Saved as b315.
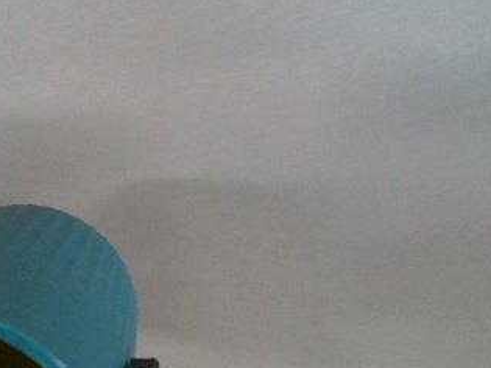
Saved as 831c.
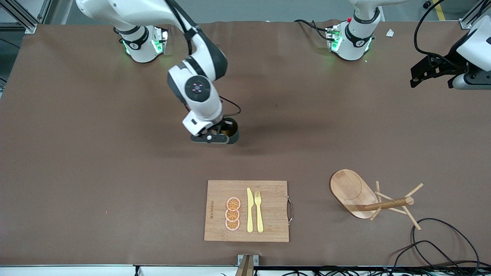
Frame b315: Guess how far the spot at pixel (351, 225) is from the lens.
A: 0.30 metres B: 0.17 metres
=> A: 0.30 metres
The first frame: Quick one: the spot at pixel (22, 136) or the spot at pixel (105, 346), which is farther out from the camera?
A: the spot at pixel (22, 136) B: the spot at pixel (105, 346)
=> A: the spot at pixel (22, 136)
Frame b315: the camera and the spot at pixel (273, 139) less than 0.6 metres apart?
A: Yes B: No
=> A: Yes
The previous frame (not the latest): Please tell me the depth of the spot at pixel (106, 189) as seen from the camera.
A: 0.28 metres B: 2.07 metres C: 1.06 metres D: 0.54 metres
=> A: 0.28 metres
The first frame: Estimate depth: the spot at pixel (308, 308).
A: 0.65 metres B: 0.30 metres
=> B: 0.30 metres
